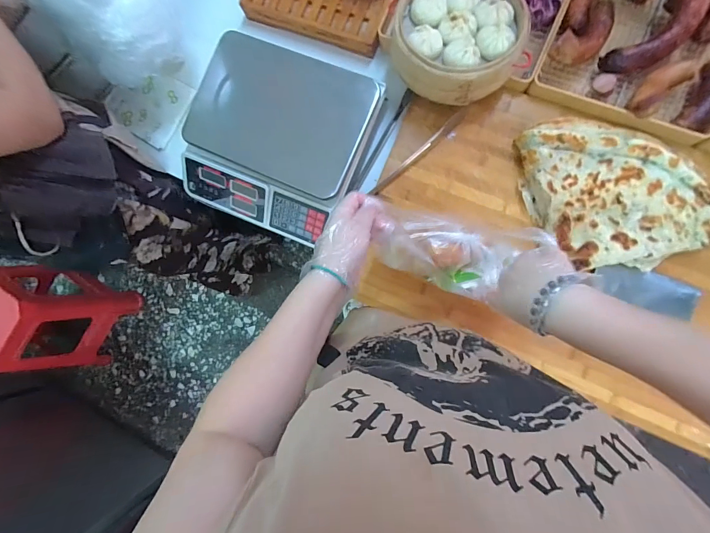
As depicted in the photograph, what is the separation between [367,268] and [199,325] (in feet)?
3.755

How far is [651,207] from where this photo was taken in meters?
0.560

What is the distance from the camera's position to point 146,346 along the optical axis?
1.529 meters

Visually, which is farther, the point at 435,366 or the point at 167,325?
the point at 167,325

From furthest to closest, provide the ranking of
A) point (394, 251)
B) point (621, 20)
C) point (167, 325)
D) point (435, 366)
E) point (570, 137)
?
point (167, 325) → point (621, 20) → point (570, 137) → point (394, 251) → point (435, 366)

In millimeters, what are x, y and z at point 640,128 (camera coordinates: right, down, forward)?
(479, -232, 567)

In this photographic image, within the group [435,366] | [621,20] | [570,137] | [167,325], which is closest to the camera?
[435,366]

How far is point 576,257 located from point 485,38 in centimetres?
39.2

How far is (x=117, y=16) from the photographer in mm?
532

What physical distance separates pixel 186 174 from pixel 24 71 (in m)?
0.254

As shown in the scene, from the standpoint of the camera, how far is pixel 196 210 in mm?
825

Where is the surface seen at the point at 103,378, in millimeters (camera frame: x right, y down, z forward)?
(-1157, 516, 1550)

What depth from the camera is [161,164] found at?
0.714 meters

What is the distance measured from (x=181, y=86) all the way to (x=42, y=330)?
1110 mm

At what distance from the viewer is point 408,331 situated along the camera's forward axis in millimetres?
431

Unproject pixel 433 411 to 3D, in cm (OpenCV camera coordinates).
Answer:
(5.3, 9.8, 22.8)

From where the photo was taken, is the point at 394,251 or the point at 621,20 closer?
the point at 394,251

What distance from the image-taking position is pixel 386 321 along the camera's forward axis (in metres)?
0.536

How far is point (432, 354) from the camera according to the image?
1.136 feet

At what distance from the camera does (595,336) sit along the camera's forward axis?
0.322 m

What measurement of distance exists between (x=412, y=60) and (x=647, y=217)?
1.530ft

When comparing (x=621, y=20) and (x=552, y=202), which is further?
(x=621, y=20)

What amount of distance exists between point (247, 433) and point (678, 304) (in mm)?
706
